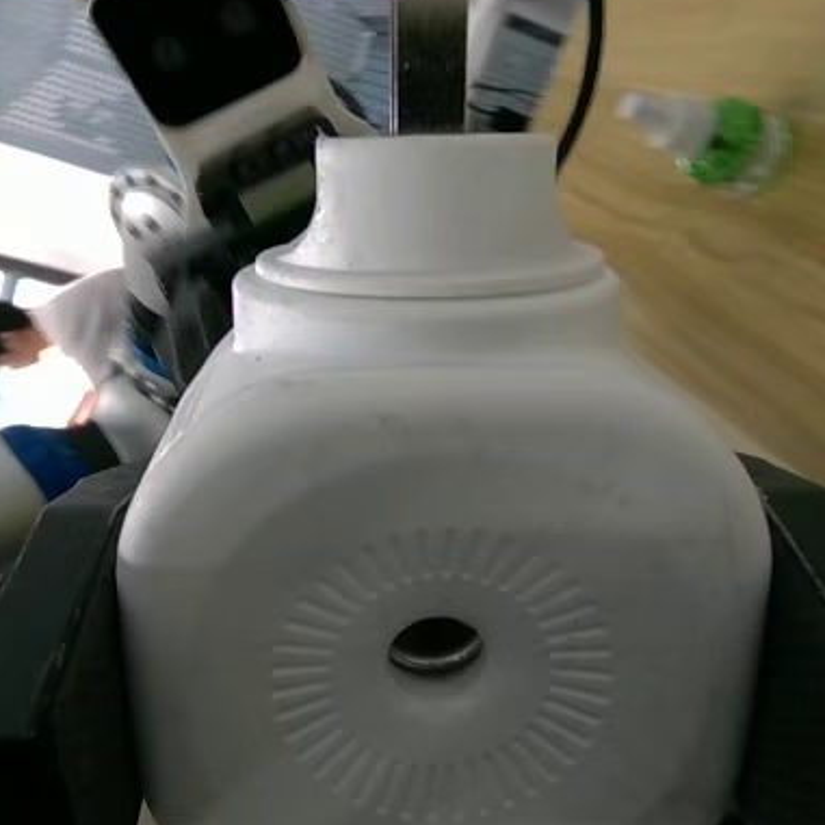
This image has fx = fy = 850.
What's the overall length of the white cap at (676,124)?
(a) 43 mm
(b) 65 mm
(a) 43 mm
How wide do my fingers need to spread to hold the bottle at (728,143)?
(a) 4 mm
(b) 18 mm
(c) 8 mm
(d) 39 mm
(d) 39 mm
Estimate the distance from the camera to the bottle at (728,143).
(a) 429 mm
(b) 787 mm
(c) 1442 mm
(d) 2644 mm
(a) 429 mm
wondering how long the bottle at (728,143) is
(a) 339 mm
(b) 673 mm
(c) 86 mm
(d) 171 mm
(c) 86 mm
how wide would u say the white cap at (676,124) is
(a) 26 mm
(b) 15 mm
(a) 26 mm
